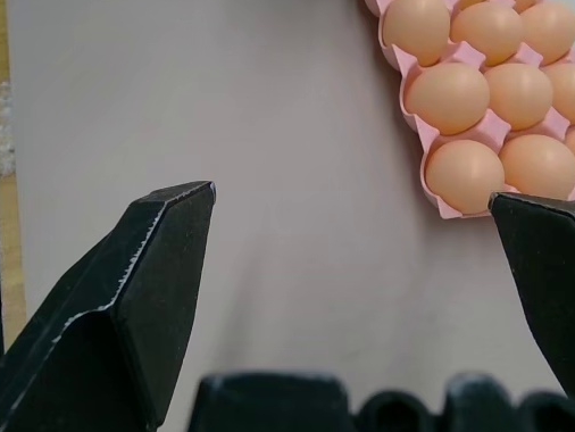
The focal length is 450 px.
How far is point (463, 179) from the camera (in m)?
0.22
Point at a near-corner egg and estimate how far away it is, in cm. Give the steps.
Location: (448, 96)
Endpoints: (420, 75), (482, 116)
Span in the image = sqrt((482 - 420)^2 + (116 - 75)^2) = 74 px
True span: about 4.0 cm
Depth = focal length * true span / span in the image = 450 * 4.0 / 74 = 24.3 cm
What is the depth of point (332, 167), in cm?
24.7
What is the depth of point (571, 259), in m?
0.07
